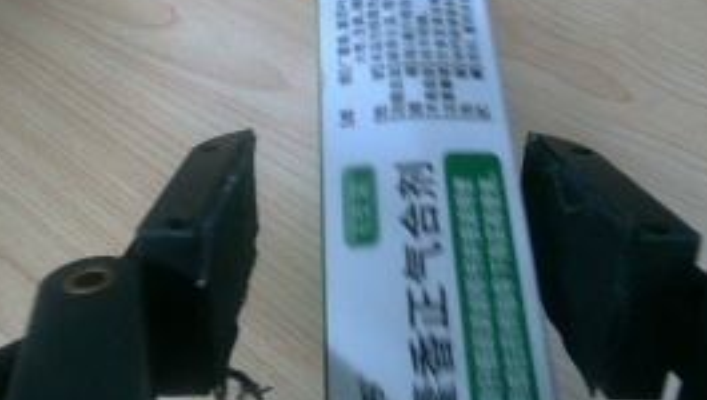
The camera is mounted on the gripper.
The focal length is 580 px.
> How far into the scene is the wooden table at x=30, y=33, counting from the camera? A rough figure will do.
8 in.
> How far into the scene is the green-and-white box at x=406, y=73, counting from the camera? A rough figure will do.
3 in.
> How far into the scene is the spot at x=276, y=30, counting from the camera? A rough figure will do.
8 in.
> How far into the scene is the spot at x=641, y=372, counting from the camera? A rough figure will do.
3 in.
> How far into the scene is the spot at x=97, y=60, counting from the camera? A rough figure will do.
8 in.
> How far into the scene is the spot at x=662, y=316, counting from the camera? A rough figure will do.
3 in.
